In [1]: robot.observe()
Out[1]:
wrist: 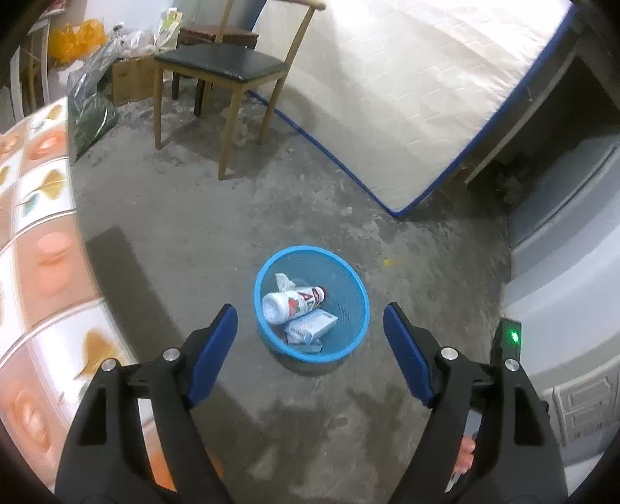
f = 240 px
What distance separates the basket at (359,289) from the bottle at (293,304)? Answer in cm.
It's about 15.5 centimetres.
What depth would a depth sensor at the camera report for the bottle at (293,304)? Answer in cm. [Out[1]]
I'd say 48.2 centimetres.
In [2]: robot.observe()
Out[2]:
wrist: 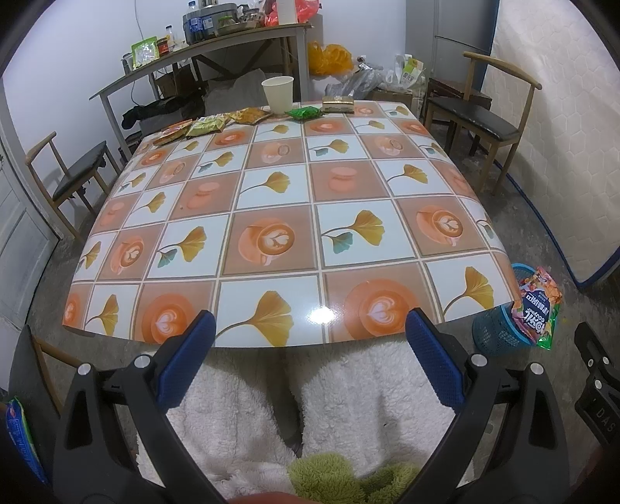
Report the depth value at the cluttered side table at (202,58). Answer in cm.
I'd estimate 134.5 centimetres.
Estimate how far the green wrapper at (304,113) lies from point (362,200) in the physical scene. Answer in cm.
Straight line: 29.2 centimetres.
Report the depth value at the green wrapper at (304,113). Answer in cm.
I'd estimate 45.2 centimetres.
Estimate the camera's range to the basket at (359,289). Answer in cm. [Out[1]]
About 52.9 centimetres.
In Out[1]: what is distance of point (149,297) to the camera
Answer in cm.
Roughly 52.9 centimetres from the viewpoint.
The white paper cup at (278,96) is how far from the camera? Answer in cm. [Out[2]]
46.4 centimetres from the camera.
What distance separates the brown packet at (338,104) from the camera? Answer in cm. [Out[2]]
47.7 centimetres, roughly.
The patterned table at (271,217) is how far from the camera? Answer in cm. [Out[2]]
The patterned table at (271,217) sits about 27.4 centimetres away.
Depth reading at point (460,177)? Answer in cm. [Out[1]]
Its depth is about 187.4 centimetres.
